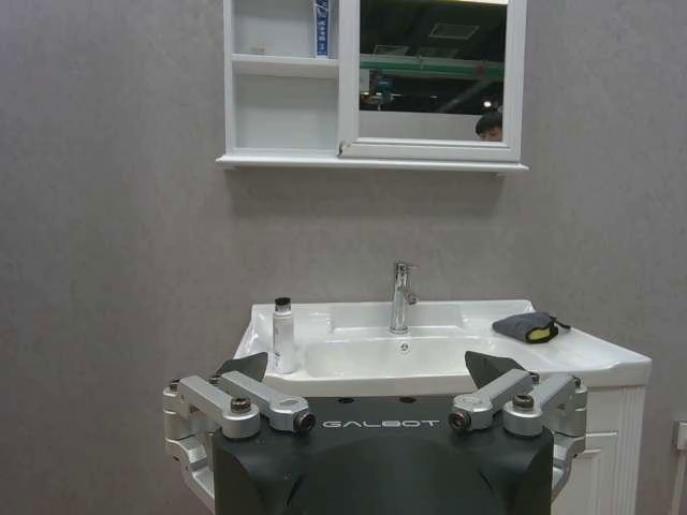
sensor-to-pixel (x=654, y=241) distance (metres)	1.3
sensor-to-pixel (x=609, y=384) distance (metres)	0.8
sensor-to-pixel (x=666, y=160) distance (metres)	1.3
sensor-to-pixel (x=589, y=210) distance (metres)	1.2
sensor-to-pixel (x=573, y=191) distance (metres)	1.2
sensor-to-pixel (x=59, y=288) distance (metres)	1.1
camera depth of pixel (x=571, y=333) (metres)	1.0
